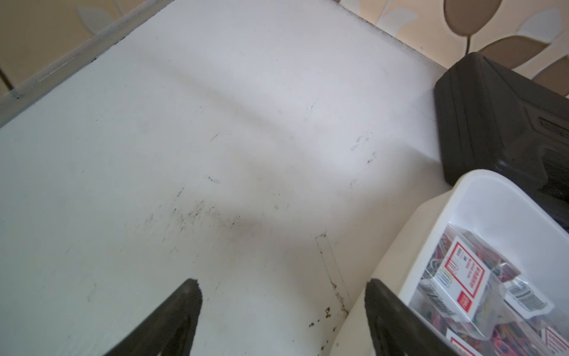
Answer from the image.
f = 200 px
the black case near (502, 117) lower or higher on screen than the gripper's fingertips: higher
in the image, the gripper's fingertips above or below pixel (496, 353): above
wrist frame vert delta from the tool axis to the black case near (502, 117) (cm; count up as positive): +4.1
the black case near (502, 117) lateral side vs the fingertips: right
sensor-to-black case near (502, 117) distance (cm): 23.5
